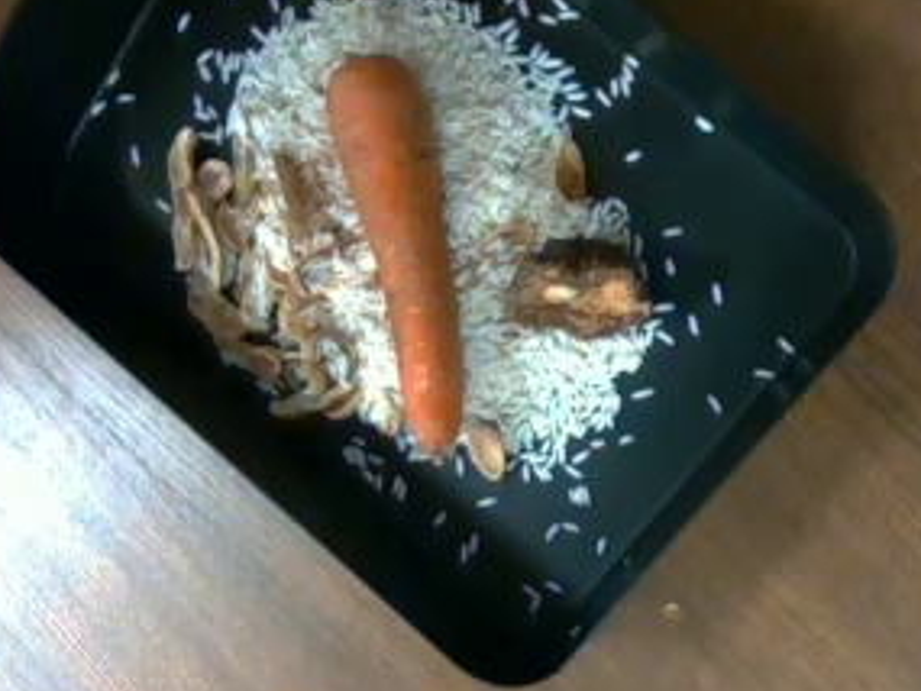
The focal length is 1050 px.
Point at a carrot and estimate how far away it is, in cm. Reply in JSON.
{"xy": [376, 108], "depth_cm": 31.8}
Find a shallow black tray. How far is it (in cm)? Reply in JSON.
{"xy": [92, 85], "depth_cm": 37.0}
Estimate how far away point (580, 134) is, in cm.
33.2
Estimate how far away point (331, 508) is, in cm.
36.6
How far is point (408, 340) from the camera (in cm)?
33.3
